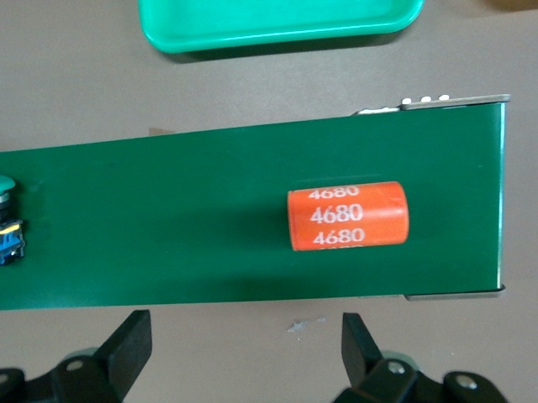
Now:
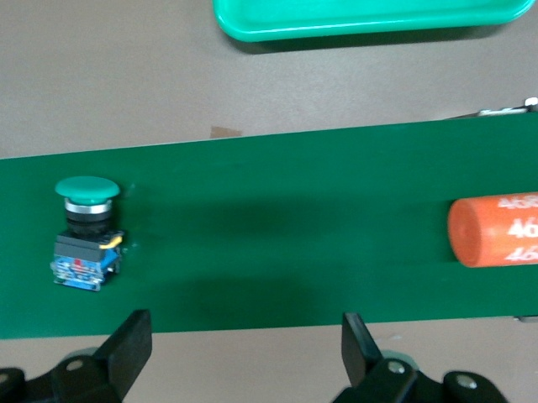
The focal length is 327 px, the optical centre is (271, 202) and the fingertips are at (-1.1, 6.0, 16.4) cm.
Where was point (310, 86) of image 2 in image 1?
[233, 91]
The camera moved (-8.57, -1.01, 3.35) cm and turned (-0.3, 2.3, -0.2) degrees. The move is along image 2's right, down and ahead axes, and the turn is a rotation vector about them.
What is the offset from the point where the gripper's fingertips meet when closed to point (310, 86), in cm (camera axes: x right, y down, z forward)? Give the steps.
In image 1: (233, 91)
Lens distortion: small
Corrected for the turn = (233, 91) rotated by (0.3, -2.3, 0.2) degrees = (220, 88)
Shift in x = 220 - 310 = -90 px
Pixels from centre = 220 - 271 = -51 px
Depth = (focal length * move right - pixels from centre * move ahead) / shift = (327 * (-8.57) - (-51) * 3.35) / (-90) = (-2802.39 - (-170.85)) / (-90) = -2631.54 / (-90) = 29.2 cm
Right of the camera = (x - centre x) * depth / focal length = (310 - 271) * 29.2 / 327 = 3.5 cm
Down from the camera = (y - centre y) * depth / focal length = (86 - 202) * 29.2 / 327 = -10.4 cm
Offset = (right, down, depth) - fingertips = (3.5, -10.4, 29.2) - (-1.1, 6.0, 16.4) = (4.6, -16.4, 12.8) cm
If I closed now, would that point be between the fingertips? no
